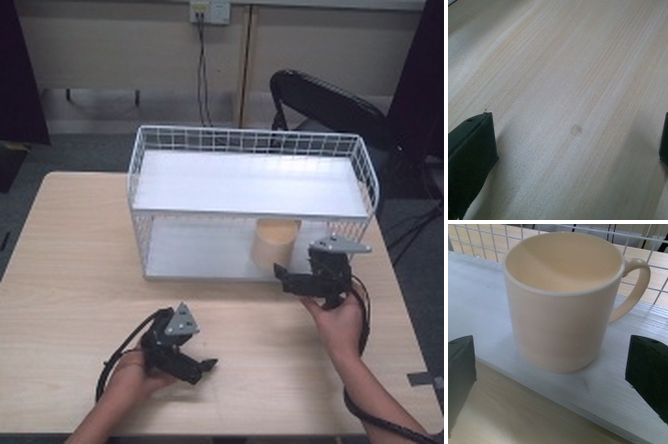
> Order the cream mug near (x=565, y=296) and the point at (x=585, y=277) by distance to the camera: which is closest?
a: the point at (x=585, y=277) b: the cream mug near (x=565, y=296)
b
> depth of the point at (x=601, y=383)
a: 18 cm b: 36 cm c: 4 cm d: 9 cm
a
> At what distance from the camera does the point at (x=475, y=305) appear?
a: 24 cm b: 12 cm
a
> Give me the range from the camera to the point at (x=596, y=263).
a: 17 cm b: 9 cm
a
